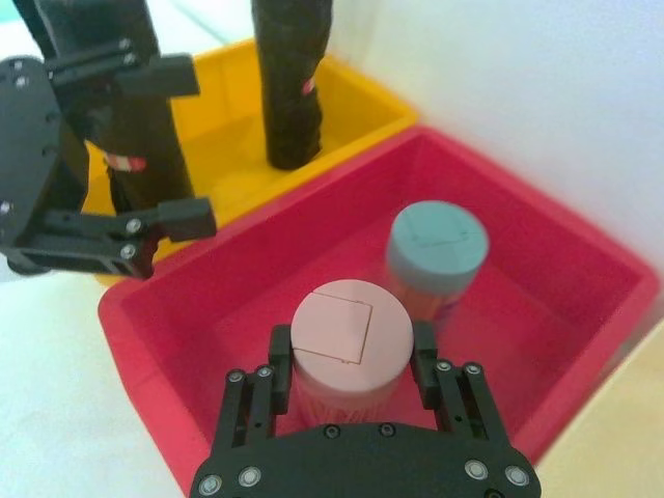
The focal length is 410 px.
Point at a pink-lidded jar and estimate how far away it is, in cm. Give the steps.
Location: (351, 329)
Edges: (294, 355), (412, 346)
Apparent span = √((412 − 294)² + (355 − 346)²) = 118 px
Real span ≈ 4.2 cm
Distance from the camera = focal length × real span ÷ apparent span = 410 × 4.2 ÷ 118 = 14.6 cm
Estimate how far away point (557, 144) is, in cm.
25.5
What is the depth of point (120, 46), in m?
0.181
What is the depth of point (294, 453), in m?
0.097
